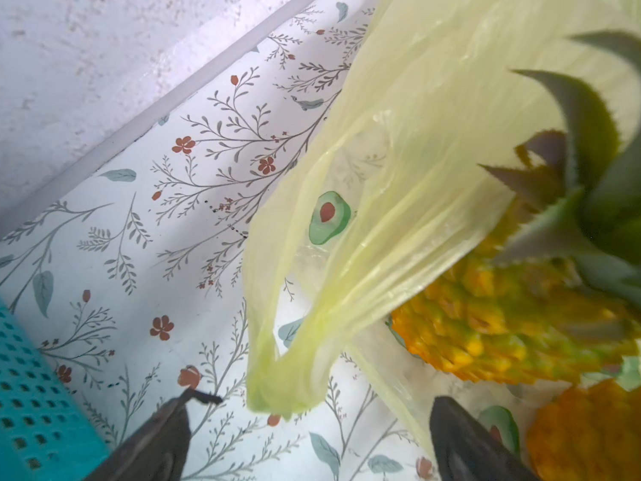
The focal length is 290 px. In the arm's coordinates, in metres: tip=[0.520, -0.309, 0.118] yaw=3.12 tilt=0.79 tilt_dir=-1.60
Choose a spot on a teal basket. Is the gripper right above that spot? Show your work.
Teal basket: pixel (21, 441)
Spot straight below the gripper: (318, 380)
Gap right in the picture ≈ -0.130 m
Gap up in the picture ≈ -0.017 m
Picture right, in the arm's axes = (cos(yaw), sin(yaw)) = (cos(3.12), sin(3.12)) = (-1.000, 0.022)
Picture up, in the arm's axes = (-sin(yaw), cos(yaw)) = (-0.022, -1.000)
Move = gap right × picture right + gap up × picture up = -0.130 × (-1.000, 0.022) + (-0.017) × (-0.022, -1.000) = (0.130, 0.014) m
Goal = tip + move = (0.520, -0.309) + (0.130, 0.014) = (0.650, -0.295) m
Distance to move = √(0.130² + 0.014²) = 0.131 m
Lined up (within 0.02 m)? 0.131 ≥ 0.02, so no
